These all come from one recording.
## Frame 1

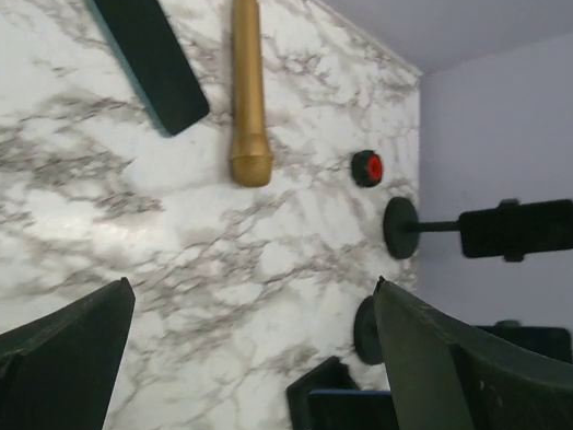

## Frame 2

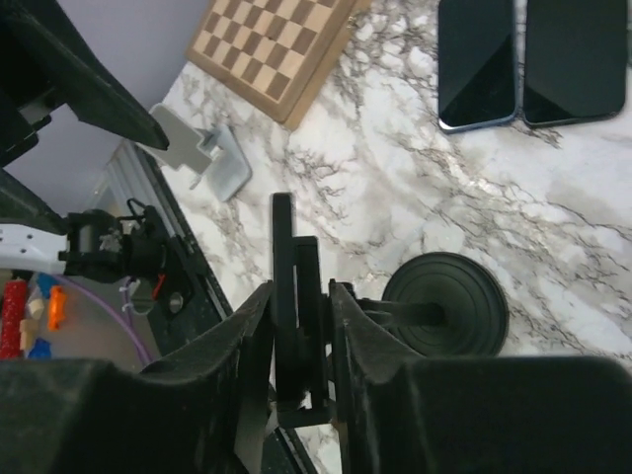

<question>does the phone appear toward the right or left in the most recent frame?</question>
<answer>Right</answer>
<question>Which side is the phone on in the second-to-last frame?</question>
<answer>Left</answer>
